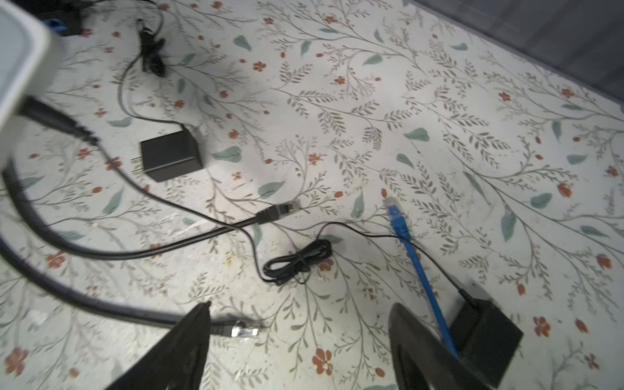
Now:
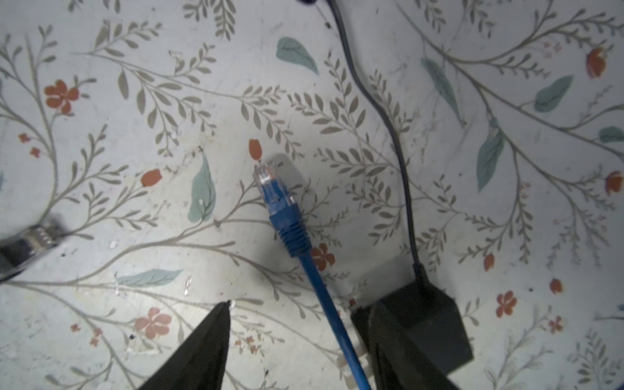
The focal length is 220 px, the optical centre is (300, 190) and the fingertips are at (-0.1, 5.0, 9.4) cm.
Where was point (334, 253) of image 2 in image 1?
[421, 253]
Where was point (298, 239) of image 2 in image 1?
[407, 232]
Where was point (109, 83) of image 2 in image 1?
[331, 156]
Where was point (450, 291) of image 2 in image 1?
[496, 301]
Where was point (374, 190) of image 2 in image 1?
[442, 225]
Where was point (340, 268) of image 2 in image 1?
[424, 263]
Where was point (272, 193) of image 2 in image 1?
[393, 209]
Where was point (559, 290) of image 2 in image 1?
[585, 330]
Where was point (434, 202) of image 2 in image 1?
[478, 241]
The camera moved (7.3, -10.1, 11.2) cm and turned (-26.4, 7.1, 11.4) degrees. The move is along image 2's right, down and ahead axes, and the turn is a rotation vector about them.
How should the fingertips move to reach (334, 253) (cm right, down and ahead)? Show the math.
Same point in image 1: (421, 253)
Lens distortion: small
With the camera's turn undone = (421, 253) rotated by (26.4, -7.1, -11.4) degrees = (387, 128)
Parallax in y = 128 - 253 = -125 px
Pixels from centre = 128 - 190 = -62 px
Depth = (focal length × move down - pixels from centre × move ahead) / parallax = (220 × (-10.1) - (-62) × 11.2) / (-125) = (-2222 - (-694.4)) / (-125) = -1527.6 / (-125) = 12.2 cm
Right of the camera ≈ 1.9 cm
Down from the camera ≈ 3.3 cm
Offset = (right, down, depth) - fingertips = (1.9, 3.3, 12.2) - (-0.1, 5.0, 9.4) = (2.0, -1.7, 2.8) cm
Is that point where the fingertips would close? no
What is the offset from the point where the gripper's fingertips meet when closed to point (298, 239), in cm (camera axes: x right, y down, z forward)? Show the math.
Same point in image 1: (407, 232)
Lens distortion: small
With the camera's turn undone = (407, 232) rotated by (26.4, -7.1, -11.4) degrees = (374, 110)
Parallax in y = 110 - 239 = -129 px
Pixels from centre = 110 - 190 = -80 px
Depth = (focal length × move down - pixels from centre × move ahead) / parallax = (220 × (-10.1) - (-80) × 11.2) / (-129) = (-2222 - (-896)) / (-129) = -1326 / (-129) = 10.3 cm
Right of the camera = (x - centre x) × depth / focal length = (298 - 300) × 10.3 / 220 = -0.1 cm
Down from the camera = (y - centre y) × depth / focal length = (239 - 190) × 10.3 / 220 = 2.3 cm
Offset = (right, down, depth) - fingertips = (-0.1, 2.3, 10.3) - (-0.1, 5.0, 9.4) = (0.0, -2.7, 0.9) cm
Is that point where the fingertips would close? no
